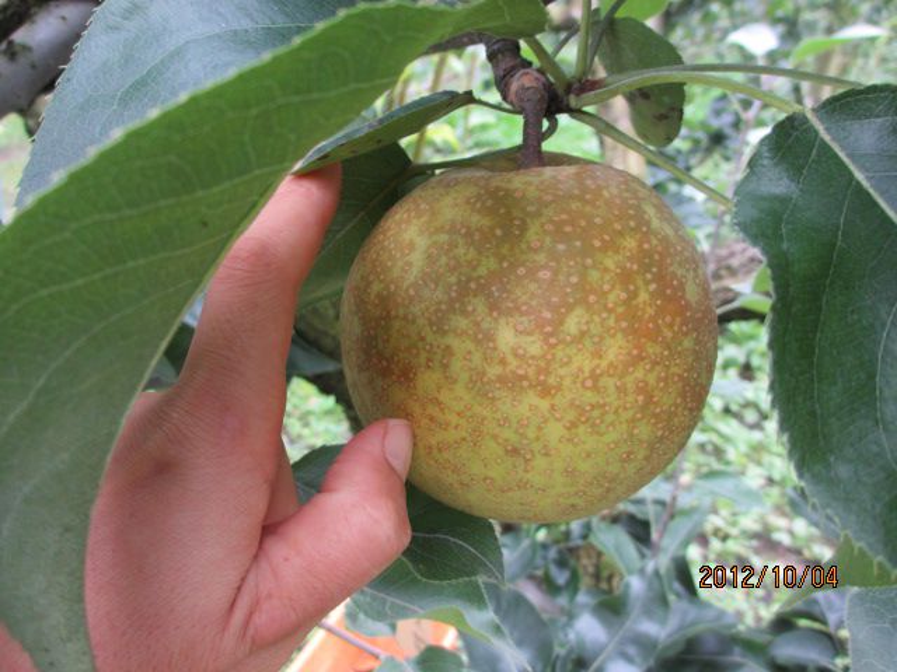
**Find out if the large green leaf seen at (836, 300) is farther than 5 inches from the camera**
Yes.

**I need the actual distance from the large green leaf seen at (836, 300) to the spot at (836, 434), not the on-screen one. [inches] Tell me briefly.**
Somewhere around 1.3 inches.

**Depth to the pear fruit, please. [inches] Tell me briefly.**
Maybe 12.5 inches.

